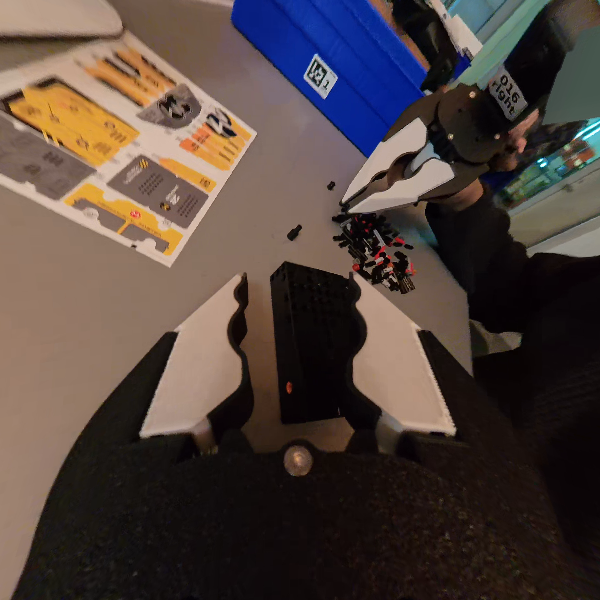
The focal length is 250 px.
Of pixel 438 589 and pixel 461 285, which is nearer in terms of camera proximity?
pixel 438 589

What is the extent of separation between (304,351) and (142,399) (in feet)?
0.325

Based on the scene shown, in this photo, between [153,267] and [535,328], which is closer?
[153,267]

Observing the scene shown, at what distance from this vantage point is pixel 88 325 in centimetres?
12.3

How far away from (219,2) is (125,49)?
0.785 feet

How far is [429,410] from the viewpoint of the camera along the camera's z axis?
0.216 ft

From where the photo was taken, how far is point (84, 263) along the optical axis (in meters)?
0.132

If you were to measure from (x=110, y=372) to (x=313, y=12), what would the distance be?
434 millimetres

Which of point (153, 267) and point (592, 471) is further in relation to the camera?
point (592, 471)

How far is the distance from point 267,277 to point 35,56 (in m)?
0.206

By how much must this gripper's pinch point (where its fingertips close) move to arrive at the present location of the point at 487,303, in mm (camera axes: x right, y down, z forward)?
(307, 20, 259)

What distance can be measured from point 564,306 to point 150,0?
0.558m

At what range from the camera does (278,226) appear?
0.226m

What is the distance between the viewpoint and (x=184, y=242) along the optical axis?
16.9cm

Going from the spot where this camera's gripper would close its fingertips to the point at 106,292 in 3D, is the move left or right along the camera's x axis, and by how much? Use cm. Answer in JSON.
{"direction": "left", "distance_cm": 10.2}

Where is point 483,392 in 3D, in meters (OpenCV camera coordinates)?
(0.051, 0.026, 0.070)

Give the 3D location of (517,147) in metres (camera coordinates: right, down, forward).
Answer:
(1.340, -0.940, 1.547)

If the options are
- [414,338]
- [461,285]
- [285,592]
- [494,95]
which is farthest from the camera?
[461,285]

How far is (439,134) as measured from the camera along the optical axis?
236 millimetres

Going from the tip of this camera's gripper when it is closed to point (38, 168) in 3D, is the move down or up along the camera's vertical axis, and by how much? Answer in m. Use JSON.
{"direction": "up", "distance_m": 0.058}

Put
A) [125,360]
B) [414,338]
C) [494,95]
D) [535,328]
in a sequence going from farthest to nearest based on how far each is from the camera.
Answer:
[535,328] → [494,95] → [125,360] → [414,338]

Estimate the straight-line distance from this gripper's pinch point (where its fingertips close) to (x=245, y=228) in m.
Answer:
0.081

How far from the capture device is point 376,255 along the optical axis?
294 mm

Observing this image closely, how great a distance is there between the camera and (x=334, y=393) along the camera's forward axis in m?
0.154

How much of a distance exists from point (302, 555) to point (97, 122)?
24.8cm

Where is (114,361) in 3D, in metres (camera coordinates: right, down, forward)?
(-0.090, 0.030, 0.123)

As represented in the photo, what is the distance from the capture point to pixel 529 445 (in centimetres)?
23.1
